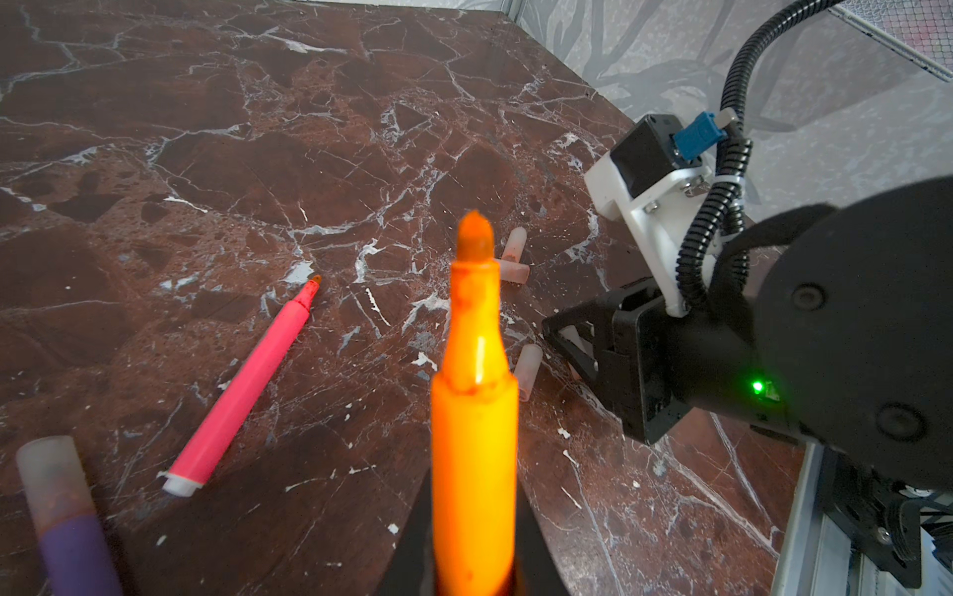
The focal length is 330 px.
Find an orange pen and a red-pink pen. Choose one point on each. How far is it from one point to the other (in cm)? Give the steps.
Orange pen: at (474, 390), depth ≈ 5.6 cm
Red-pink pen: at (186, 477), depth ≈ 14.6 cm
Difference across the image ≈ 13.9 cm
Depth difference = 14.6 − 5.6 = 9.0 cm
Distance = √(difference across the image² + depth difference²) = √(13.9² + 9.0²) = 16.6 cm
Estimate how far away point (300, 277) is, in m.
0.227
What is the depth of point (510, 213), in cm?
33.0
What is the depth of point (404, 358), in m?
0.218
